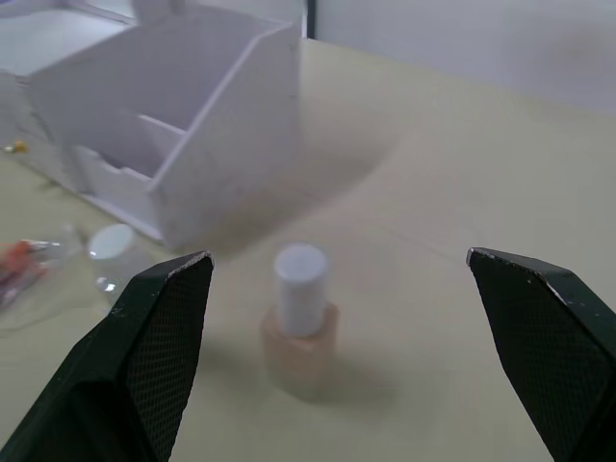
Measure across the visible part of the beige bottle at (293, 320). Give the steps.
Actual size: about 3.7 cm
Edge pixels: (266, 317), (335, 325)
Size in the image = sqrt((335 - 266)^2 + (325 - 317)^2) = 69 px
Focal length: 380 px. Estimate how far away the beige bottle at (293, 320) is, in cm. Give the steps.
Distance = focal length * actual size / size in the image = 380 * 3.7 / 69 = 20.4 cm
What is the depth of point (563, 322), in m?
0.065
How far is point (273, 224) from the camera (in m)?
0.339
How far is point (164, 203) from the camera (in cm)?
28.4
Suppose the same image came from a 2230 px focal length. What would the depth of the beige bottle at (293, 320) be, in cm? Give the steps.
Distance = focal length * actual size / size in the image = 2230 * 3.7 / 69 = 119.6 cm
